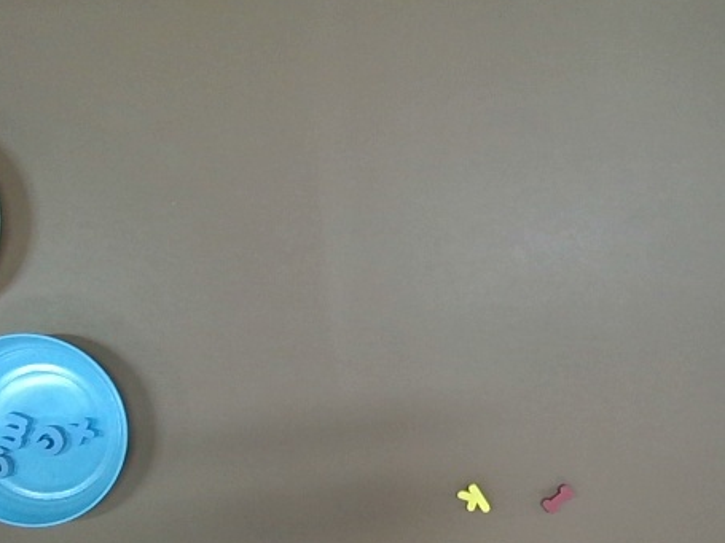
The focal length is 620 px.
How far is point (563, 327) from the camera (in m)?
0.633
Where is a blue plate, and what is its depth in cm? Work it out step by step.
Position in the image: (31, 416)
Edge pixels: (32, 335), (32, 526)
Apparent size = 526 − 335 = 191 px
Actual size ≈ 19.5 cm
Depth = focal length × actual size / apparent size = 620 × 19.5 / 191 = 63.3 cm
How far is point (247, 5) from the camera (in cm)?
60.6
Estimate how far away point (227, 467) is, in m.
0.644
